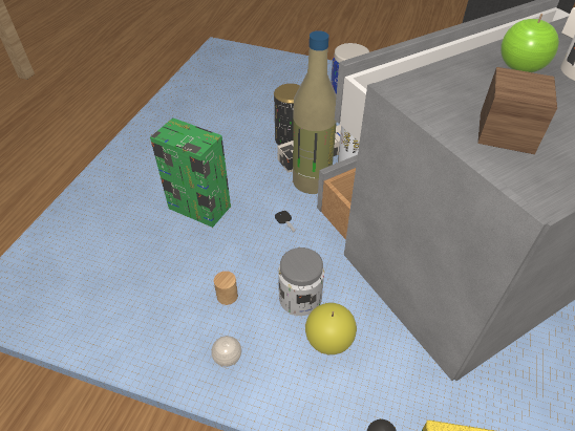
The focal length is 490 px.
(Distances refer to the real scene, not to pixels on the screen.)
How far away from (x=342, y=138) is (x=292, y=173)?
0.404 ft

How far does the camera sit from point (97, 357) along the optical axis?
28.01 inches

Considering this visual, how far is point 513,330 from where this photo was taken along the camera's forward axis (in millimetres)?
666

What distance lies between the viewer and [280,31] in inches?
107.20

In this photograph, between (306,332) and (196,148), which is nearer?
(306,332)

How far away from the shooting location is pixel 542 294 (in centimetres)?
61.3

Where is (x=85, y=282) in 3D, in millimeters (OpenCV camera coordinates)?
(-327, 109, 801)

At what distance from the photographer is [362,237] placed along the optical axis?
2.474 feet

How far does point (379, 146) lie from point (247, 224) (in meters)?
0.344

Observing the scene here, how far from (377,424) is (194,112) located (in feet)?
2.572

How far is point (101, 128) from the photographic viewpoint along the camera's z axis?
212.3 centimetres

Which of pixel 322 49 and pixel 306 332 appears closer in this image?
pixel 306 332

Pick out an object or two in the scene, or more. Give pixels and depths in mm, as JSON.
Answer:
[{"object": "box", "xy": [192, 171], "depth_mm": 796}, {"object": "jar", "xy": [300, 281], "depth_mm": 687}]

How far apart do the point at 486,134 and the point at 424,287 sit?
23.6 cm

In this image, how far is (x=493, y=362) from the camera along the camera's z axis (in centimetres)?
70.1

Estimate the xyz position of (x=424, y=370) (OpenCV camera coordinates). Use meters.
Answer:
(0.198, 0.225, 0.693)

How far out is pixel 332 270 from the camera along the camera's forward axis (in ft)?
2.679
